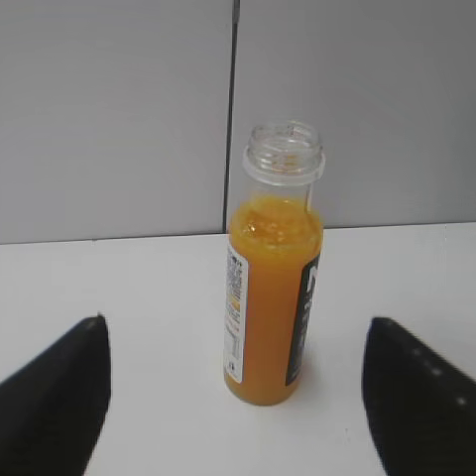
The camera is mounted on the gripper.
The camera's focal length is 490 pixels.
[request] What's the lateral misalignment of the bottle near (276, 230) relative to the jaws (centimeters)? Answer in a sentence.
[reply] The off-center distance of the bottle near (276, 230) from the gripper centerline is 2.3cm to the right.
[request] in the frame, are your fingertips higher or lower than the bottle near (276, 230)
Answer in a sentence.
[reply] In the frame, the fingertips appear lower than the bottle near (276, 230).
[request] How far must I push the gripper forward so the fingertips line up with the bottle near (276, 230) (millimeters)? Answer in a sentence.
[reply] The gripper's remaining advance to be level with the bottle near (276, 230) is 127mm.
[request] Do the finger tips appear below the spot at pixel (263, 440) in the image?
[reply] No.
